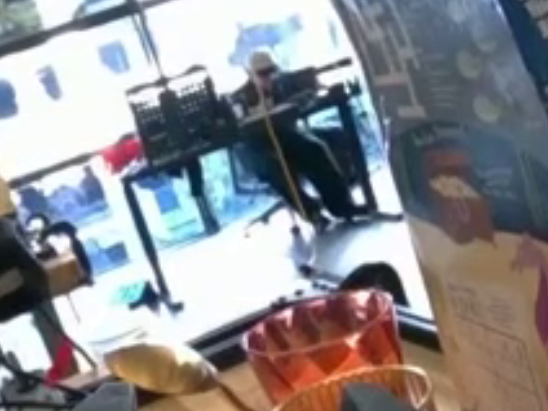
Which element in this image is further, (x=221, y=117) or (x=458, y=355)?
(x=221, y=117)

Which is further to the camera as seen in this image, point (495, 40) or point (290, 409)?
point (290, 409)

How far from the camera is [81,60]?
4.10 meters

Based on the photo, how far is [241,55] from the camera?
4264 mm

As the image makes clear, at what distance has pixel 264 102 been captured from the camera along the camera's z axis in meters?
4.04

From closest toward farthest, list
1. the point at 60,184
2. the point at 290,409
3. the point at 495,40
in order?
the point at 495,40
the point at 290,409
the point at 60,184

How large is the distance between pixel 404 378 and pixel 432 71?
0.468 ft

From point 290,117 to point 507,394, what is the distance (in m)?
3.70

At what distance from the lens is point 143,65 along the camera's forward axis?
4.18 meters

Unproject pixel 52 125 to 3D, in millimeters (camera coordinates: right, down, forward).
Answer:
(-1091, -392, 4047)

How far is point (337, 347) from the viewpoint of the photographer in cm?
40.0

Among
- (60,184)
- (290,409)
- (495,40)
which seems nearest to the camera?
(495,40)

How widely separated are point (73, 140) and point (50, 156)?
138mm

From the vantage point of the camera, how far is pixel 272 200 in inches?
160.50

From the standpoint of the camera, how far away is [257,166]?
4.05m

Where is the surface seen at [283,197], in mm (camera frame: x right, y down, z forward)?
(32, -31, 4087)

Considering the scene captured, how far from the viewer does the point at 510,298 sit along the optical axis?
1.232 feet

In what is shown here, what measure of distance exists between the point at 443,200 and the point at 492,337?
6.9 centimetres

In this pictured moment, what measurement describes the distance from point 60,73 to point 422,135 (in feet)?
12.74

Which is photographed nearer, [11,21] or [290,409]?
[290,409]

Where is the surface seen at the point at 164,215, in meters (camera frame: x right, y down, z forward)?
(-0.533, 0.052, 3.961)

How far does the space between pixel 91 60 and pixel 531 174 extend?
3.98 meters

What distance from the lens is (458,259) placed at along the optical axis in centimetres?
41.0
